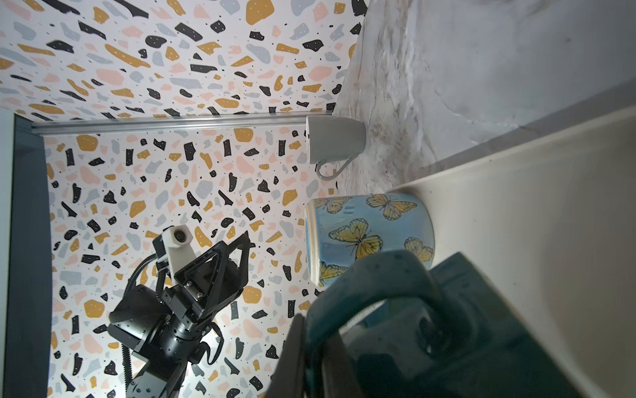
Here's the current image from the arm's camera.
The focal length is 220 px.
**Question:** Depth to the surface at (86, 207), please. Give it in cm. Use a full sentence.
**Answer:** The surface at (86, 207) is at a depth of 73.5 cm.

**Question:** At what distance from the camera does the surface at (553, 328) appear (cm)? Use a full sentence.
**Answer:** The z-distance from the camera to the surface at (553, 328) is 11.1 cm.

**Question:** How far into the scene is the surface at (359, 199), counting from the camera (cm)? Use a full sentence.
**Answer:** Relative to the camera, the surface at (359, 199) sits at a depth of 22.4 cm.

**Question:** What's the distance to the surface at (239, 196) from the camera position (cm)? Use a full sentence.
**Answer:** Along the camera's viewing axis, the surface at (239, 196) is 75.7 cm out.

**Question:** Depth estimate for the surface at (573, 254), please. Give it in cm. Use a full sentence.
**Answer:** The camera sees the surface at (573, 254) at a depth of 10.1 cm.

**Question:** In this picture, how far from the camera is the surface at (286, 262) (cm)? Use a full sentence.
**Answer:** The surface at (286, 262) is at a depth of 74.6 cm.

